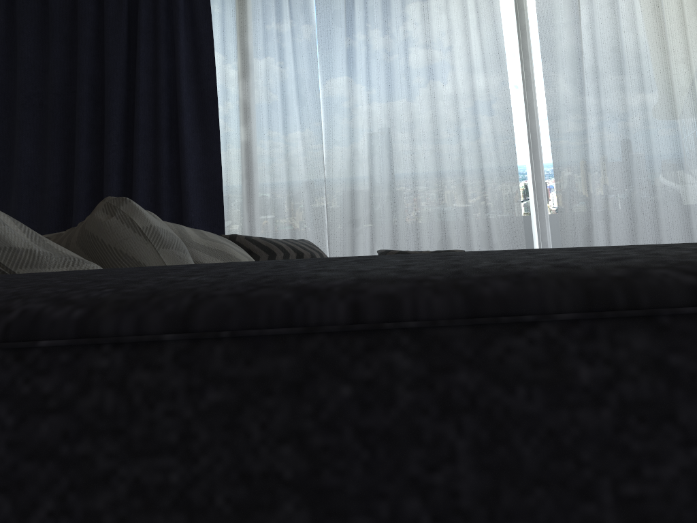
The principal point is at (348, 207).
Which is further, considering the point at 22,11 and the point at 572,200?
the point at 22,11

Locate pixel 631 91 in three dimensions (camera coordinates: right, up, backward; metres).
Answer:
(1.60, 0.66, -3.39)

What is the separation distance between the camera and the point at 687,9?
3422mm

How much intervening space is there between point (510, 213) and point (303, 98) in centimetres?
139

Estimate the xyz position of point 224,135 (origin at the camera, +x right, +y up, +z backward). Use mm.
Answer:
(-741, 431, -3606)

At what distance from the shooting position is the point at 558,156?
3.35 meters

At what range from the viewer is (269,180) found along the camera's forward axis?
3554 mm

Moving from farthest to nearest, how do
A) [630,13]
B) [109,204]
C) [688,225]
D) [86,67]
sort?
[86,67]
[630,13]
[688,225]
[109,204]

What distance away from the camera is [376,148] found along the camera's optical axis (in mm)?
3543

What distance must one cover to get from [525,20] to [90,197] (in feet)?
9.23

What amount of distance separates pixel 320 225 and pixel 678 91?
84.9 inches

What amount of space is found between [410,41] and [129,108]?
1751 mm

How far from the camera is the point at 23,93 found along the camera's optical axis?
366 centimetres

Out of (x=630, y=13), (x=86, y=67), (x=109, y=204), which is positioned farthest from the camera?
(x=86, y=67)

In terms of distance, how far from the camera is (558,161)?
335 cm

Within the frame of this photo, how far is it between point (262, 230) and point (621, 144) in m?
2.08

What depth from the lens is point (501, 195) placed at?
3.42 meters

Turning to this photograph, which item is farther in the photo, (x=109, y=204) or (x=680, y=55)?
(x=680, y=55)

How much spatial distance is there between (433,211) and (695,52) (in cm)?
172

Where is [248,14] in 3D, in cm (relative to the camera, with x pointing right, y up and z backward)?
(-61, 118, -368)

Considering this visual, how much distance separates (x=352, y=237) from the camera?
11.2 feet

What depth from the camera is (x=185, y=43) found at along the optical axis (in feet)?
11.9
